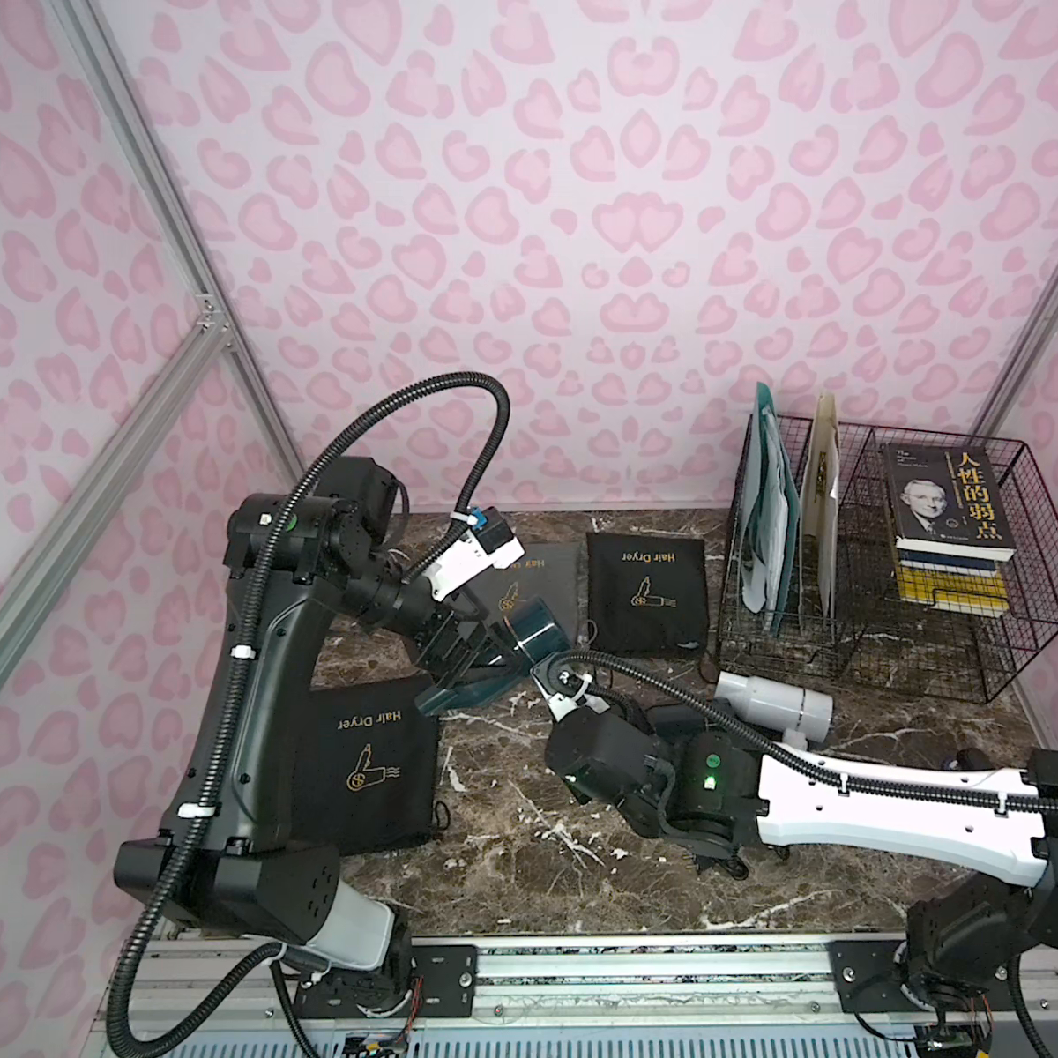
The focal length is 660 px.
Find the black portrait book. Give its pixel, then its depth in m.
(947, 500), 0.934 m
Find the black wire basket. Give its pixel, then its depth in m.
(962, 535), 0.883 m
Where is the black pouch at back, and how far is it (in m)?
(638, 584), 1.119 m
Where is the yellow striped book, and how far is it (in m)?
(916, 570), 0.989 m
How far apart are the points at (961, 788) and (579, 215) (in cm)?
81.0
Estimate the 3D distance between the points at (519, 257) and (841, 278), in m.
0.462
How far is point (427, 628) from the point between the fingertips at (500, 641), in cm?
10.3
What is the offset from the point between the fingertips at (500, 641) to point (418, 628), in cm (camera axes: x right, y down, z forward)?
-6.0, -2.2, -8.7
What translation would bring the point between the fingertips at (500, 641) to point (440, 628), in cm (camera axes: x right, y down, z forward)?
-3.7, -2.3, -10.2
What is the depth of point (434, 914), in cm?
80.2
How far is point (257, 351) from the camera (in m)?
1.023
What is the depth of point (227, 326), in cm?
95.0
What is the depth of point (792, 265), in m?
0.939
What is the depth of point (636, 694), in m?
0.990
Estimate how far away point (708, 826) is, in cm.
49.1
